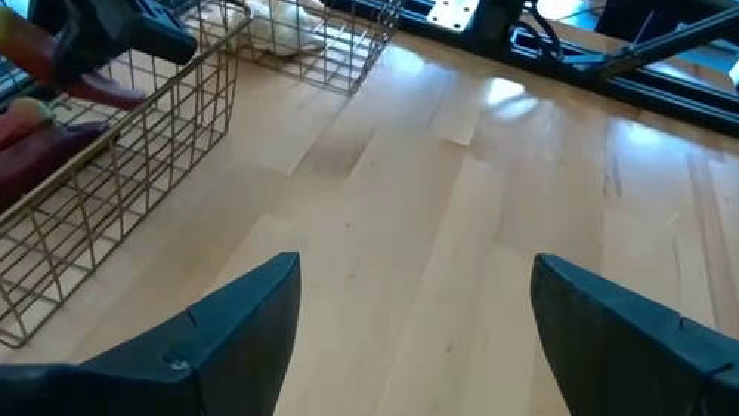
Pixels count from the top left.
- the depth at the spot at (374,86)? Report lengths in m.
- about 0.539 meters
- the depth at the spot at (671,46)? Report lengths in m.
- about 0.536 meters
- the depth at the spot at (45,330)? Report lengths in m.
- about 0.308 meters
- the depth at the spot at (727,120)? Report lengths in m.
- about 0.572 meters
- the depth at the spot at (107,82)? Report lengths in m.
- about 0.363 meters
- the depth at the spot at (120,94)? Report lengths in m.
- about 0.368 meters
